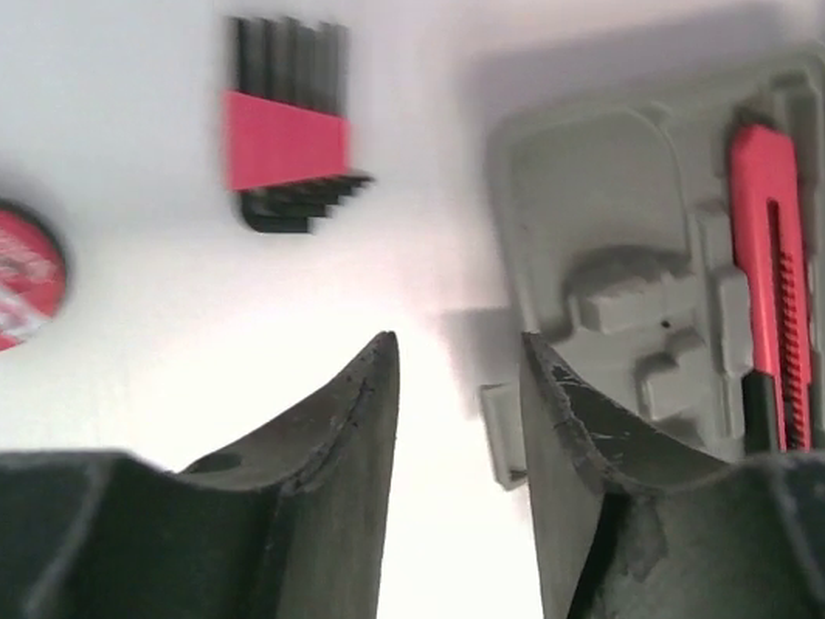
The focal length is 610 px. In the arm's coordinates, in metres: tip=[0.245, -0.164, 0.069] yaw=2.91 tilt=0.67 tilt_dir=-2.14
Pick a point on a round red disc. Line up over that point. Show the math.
Round red disc: at (5, 275)
Going straight down, the gripper lands at: (414, 286)
Offset right in the image ≈ -0.116 m
Offset up in the image ≈ 0.016 m
Image right, in the arm's axes = (cos(yaw), sin(yaw)) = (cos(2.91), sin(2.91)) = (-0.973, 0.230)
Image up, in the arm's axes = (-sin(yaw), cos(yaw)) = (-0.230, -0.973)
Move = offset right * image right + offset up * image up = -0.116 * (-0.973, 0.230) + 0.016 * (-0.230, -0.973) = (0.109, -0.042) m
Target = tip + move = (0.245, -0.164) + (0.109, -0.042) = (0.354, -0.206) m
Length of the move = sqrt(0.109^2 + (-0.042)^2) = 0.117 m
Lined up before moving (within 0.02 m)? 0.117 >= 0.02, so no
